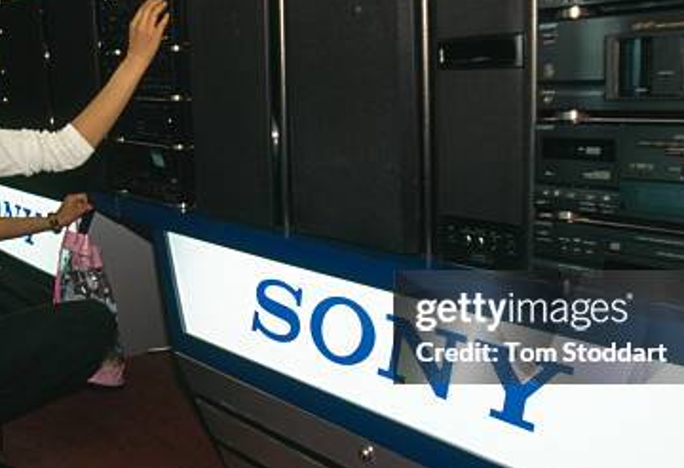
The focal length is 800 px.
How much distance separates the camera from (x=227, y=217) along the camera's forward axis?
137 centimetres

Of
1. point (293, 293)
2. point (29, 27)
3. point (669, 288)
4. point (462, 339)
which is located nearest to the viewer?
point (669, 288)

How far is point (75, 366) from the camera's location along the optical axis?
157 centimetres

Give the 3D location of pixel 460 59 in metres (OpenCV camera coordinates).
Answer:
(0.14, -0.21, 0.97)

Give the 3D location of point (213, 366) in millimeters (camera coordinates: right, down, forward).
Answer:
(-246, 252, 1525)

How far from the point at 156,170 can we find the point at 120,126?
0.56 ft

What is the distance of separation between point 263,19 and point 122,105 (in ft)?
1.12

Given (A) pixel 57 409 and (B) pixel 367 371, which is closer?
(B) pixel 367 371

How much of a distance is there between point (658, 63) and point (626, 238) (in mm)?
180

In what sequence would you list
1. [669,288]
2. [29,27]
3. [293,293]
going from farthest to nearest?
[29,27] > [293,293] > [669,288]

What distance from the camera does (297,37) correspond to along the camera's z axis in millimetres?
1151

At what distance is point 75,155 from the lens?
4.41 feet

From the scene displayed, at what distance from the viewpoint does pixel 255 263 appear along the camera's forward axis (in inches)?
53.5

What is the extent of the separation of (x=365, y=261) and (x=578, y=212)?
1.07 feet

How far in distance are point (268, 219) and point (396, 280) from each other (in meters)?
0.28

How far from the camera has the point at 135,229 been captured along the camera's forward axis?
218cm

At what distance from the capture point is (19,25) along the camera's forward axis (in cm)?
197

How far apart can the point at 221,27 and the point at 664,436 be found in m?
0.87

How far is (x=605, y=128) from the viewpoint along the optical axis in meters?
0.86

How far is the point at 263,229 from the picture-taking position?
1299 mm

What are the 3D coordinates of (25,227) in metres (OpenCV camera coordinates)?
(-0.72, -0.01, 1.77)

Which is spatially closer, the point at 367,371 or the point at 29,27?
the point at 367,371

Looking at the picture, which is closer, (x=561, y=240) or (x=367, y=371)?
(x=561, y=240)
